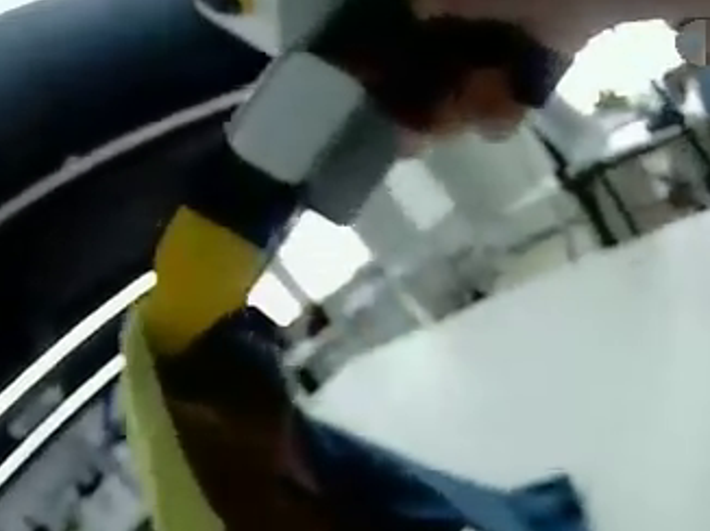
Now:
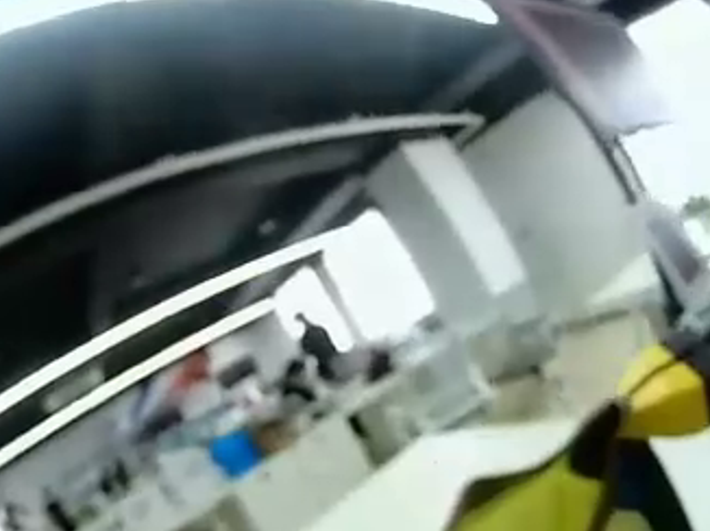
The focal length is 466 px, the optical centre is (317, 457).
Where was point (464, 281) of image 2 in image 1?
[396, 227]
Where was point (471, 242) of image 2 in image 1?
[393, 185]
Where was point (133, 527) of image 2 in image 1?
[101, 523]
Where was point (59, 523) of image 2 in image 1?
out of view
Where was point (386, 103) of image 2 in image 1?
hidden
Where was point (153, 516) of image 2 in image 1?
[119, 508]
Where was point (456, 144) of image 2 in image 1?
hidden
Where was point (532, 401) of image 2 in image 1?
hidden
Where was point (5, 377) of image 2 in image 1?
out of view
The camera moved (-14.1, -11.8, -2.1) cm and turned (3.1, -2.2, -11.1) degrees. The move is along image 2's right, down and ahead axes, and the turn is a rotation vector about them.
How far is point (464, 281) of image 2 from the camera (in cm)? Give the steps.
Same point in image 1: (396, 227)
Lens distortion: too large to triangulate
Estimated depth ≈ 431.0 cm
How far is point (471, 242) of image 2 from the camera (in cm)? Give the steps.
Same point in image 1: (393, 185)
Lens distortion: too large to triangulate
Estimated depth ≈ 406.6 cm
